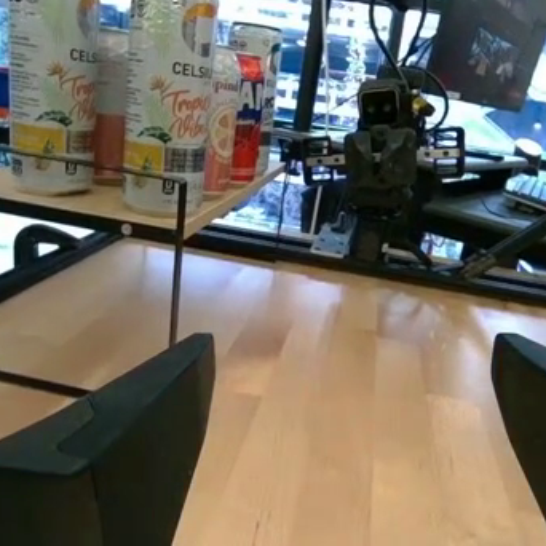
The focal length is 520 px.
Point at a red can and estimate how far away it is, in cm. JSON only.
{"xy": [251, 96], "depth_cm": 47.4}
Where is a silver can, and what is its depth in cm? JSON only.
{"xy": [254, 37], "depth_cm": 51.2}
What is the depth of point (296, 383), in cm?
45.6
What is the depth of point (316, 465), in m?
0.360
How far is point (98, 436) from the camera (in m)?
0.064
